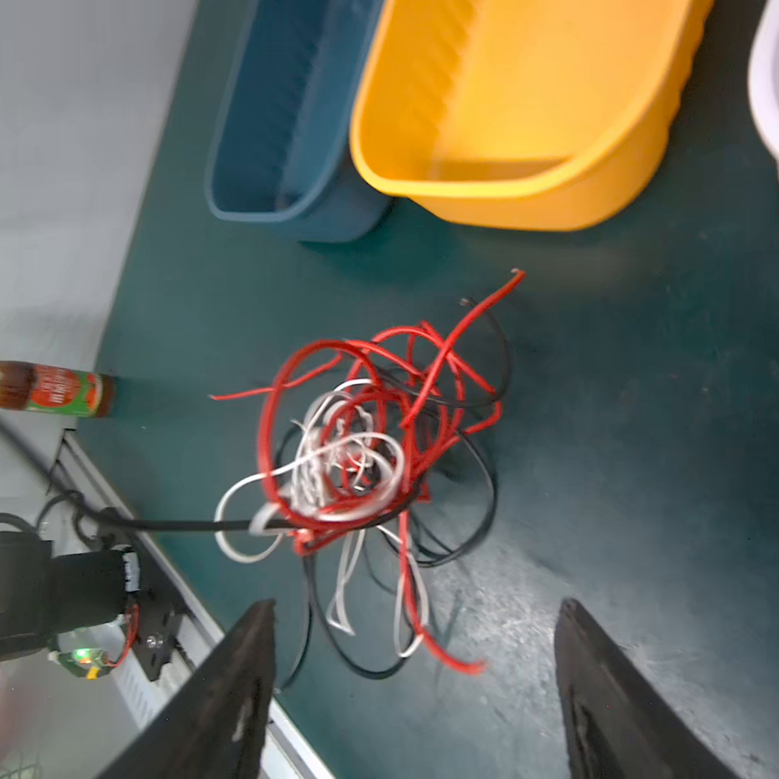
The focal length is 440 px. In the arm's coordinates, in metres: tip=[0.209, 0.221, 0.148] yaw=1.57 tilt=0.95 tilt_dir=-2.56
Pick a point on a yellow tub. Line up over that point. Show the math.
Yellow tub: at (515, 109)
Going straight down, the gripper lands at: (589, 563)
Offset right in the image ≈ -0.014 m
Offset up in the image ≈ 0.239 m
Image right, in the arm's axes = (cos(yaw), sin(yaw)) = (cos(1.57), sin(1.57)) = (0.001, 1.000)
Image up, in the arm's axes = (-sin(yaw), cos(yaw)) = (-1.000, 0.001)
Move = offset right * image right + offset up * image up = -0.014 * (0.001, 1.000) + 0.239 * (-1.000, 0.001) = (-0.239, -0.014) m
Target = tip + move = (0.209, 0.221) + (-0.239, -0.014) = (-0.030, 0.207) m
Distance to move = sqrt((-0.239)^2 + (-0.014)^2) = 0.239 m
Lined up already (within 0.02 m)? 0.239 >= 0.02, so no
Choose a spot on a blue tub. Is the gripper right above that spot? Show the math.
Blue tub: at (282, 174)
Going straight down, the gripper lands at: (589, 563)
Offset right in the image ≈ -0.227 m
Offset up in the image ≈ 0.292 m
Image right, in the arm's axes = (cos(yaw), sin(yaw)) = (cos(1.57), sin(1.57)) = (0.001, 1.000)
Image up, in the arm's axes = (-sin(yaw), cos(yaw)) = (-1.000, 0.001)
Move = offset right * image right + offset up * image up = -0.227 * (0.001, 1.000) + 0.292 * (-1.000, 0.001) = (-0.292, -0.227) m
Target = tip + move = (0.209, 0.221) + (-0.292, -0.227) = (-0.083, -0.006) m
Distance to move = sqrt((-0.292)^2 + (-0.227)^2) = 0.370 m
Lined up (within 0.02 m)? 0.370 >= 0.02, so no
